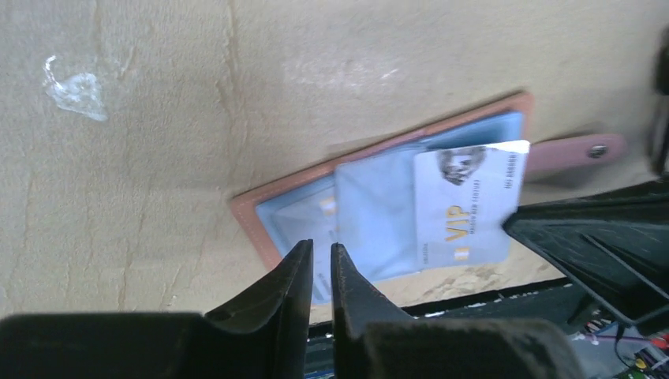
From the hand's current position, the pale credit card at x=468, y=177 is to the right.
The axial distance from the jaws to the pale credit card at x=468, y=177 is 4 centimeters.
